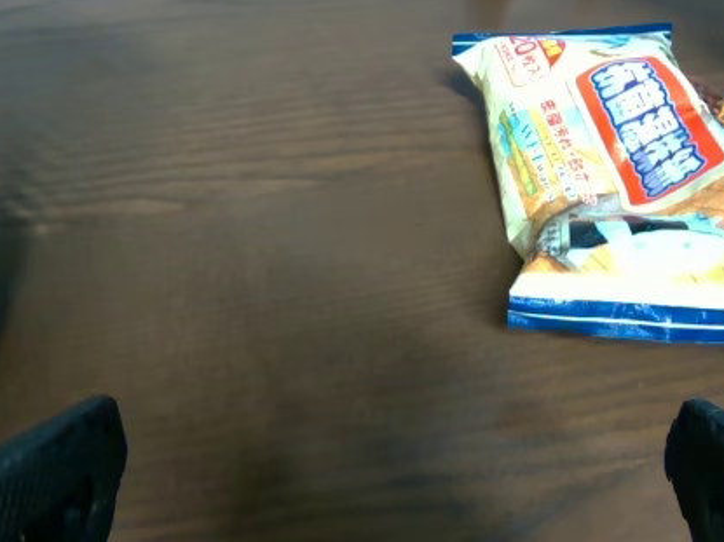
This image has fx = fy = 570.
Side offset from my fingertips to the yellow snack bag near (669, 248)?
=> The left-right offset of the yellow snack bag near (669, 248) with respect to the end effector is 10.3 cm right.
How much approach distance remains between the fingertips and the yellow snack bag near (669, 248)?
=> The along-axis distance from the fingertips to the yellow snack bag near (669, 248) works out to 11.4 cm.
